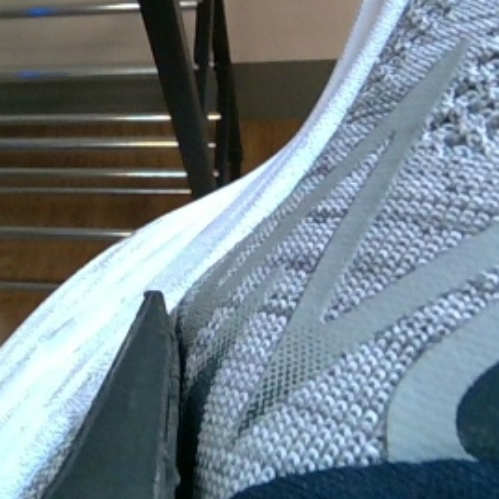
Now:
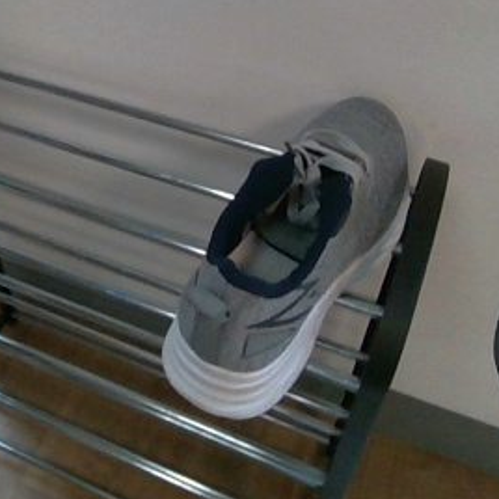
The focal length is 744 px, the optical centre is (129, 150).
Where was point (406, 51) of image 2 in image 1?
out of view
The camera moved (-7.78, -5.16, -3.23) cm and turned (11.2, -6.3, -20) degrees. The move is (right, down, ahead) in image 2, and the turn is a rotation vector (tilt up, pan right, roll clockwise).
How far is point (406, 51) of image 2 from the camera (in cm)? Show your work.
In image 1: out of view, so can't triangulate
Depth ≈ 50.6 cm
